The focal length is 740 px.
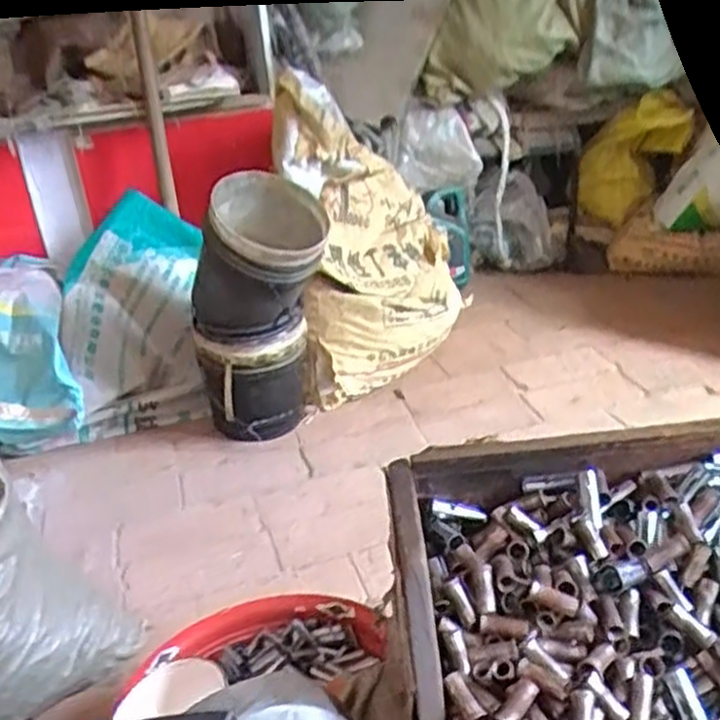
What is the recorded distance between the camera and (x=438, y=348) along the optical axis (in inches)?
70.10

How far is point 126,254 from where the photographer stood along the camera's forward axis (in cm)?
158.4

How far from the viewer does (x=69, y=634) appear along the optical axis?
3.082 feet

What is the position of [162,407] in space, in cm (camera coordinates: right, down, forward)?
(-42.2, 10.1, 159.1)

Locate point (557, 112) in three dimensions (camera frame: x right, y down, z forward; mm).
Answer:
(563, -708, 2126)

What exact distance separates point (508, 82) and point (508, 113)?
8.6 cm

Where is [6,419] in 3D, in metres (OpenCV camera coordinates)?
(-0.638, 0.108, 1.341)

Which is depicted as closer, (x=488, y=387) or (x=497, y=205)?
(x=488, y=387)

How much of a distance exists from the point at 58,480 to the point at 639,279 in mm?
1636

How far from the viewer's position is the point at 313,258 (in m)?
1.30

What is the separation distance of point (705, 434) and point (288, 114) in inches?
50.93

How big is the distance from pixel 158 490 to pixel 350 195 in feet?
2.63

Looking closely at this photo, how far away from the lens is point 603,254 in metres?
2.28

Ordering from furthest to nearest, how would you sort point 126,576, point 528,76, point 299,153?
point 528,76, point 299,153, point 126,576

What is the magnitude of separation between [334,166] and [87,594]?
1.05 m

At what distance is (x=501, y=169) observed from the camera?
219.9 cm

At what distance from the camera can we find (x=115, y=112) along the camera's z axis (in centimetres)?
159.0

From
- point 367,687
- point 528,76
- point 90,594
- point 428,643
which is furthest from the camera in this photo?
point 528,76

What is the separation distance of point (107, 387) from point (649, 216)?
1.56 m

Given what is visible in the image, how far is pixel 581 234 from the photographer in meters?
2.30

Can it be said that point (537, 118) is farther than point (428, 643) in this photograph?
Yes

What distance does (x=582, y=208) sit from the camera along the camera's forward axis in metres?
2.39
